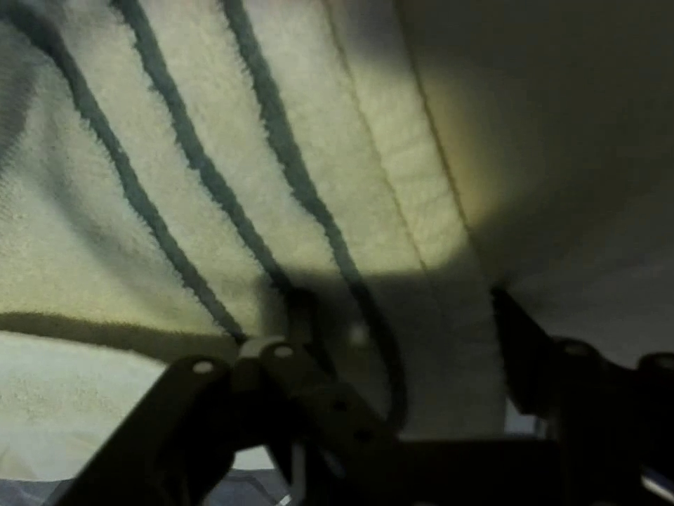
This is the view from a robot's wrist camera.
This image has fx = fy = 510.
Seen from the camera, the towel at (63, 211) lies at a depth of 5.9 in.
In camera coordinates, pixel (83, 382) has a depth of 7.2 in.
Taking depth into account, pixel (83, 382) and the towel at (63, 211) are 2.7 in apart.
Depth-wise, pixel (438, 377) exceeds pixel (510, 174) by 0.9 in.
